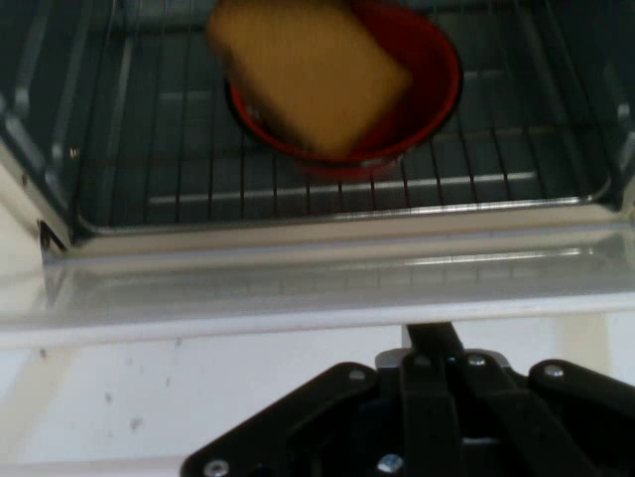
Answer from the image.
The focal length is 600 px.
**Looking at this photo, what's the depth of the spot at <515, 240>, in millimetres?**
approximately 387 millimetres

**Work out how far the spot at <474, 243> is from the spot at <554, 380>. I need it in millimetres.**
approximately 263 millimetres

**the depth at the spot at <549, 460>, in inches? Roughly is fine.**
approximately 4 inches

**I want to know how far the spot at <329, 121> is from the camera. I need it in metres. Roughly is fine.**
approximately 0.37 metres

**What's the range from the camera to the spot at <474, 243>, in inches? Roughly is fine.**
approximately 15 inches

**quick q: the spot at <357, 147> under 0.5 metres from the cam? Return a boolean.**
true

